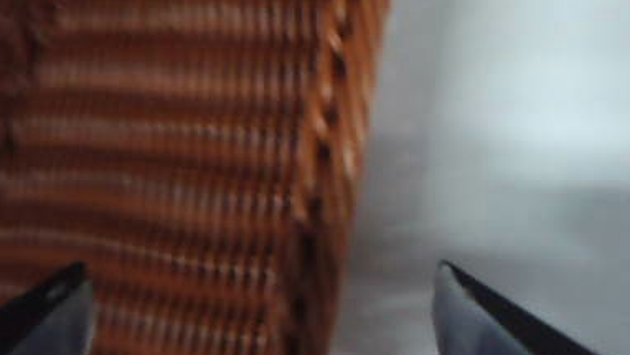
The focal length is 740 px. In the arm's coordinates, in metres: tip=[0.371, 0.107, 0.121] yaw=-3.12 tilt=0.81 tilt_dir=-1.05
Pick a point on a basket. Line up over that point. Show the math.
Basket: pixel (152, 126)
Spot straight below the gripper: (412, 324)
Error right in the picture ≈ -0.085 m
Error up in the picture ≈ 0.068 m
Picture right, in the arm's axes = (cos(yaw), sin(yaw)) = (cos(-3.12), sin(-3.12)) = (-1.000, -0.022)
Picture up, in the arm's axes = (-sin(yaw), cos(yaw)) = (0.022, -1.000)
Move = error right × picture right + error up × picture up = -0.085 × (-1.000, -0.022) + 0.068 × (0.022, -1.000) = (0.086, -0.066) m
New position = tip + move = (0.371, 0.107) + (0.086, -0.066) = (0.457, 0.041) m
Length of the move = √(0.086² + (-0.066)²) = 0.108 m
Lined up before moving (within 0.02 m)? 0.108 ≥ 0.02, so no
